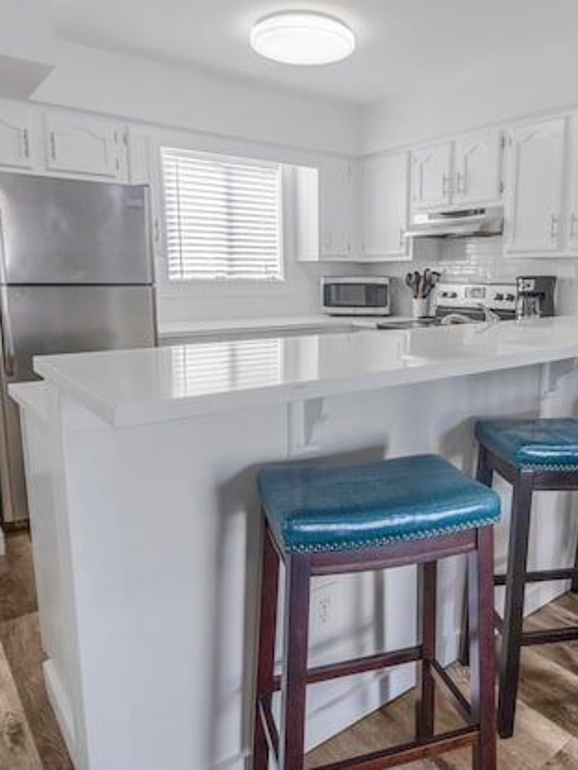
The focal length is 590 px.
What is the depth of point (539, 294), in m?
3.586
